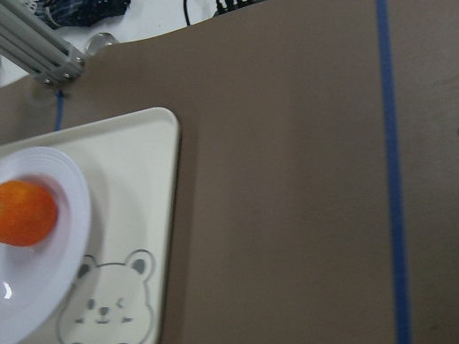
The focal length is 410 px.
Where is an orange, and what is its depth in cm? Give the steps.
Position in the image: (19, 210)
Opposite edges: (11, 245), (27, 181)
Apparent size = sqrt((27 - 11)^2 + (245 - 181)^2) = 66 px
Actual size: about 6.9 cm
Depth = focal length * actual size / apparent size = 410 * 6.9 / 66 = 42.9 cm
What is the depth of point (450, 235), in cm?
30.1
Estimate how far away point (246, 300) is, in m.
0.35
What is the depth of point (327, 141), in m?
0.36
